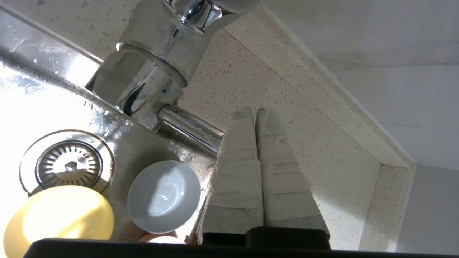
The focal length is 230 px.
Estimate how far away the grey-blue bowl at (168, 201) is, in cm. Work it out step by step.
True span ≈ 11.5 cm
Edge pixels: (139, 172), (187, 220)
Apparent span = sqrt((187 - 139)^2 + (220 - 172)^2) = 68 px
Distance from the camera = focal length * true span / apparent span = 230 * 11.5 / 68 = 38.9 cm
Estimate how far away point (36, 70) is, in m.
0.31
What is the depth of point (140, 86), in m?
0.12
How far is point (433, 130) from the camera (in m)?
0.27
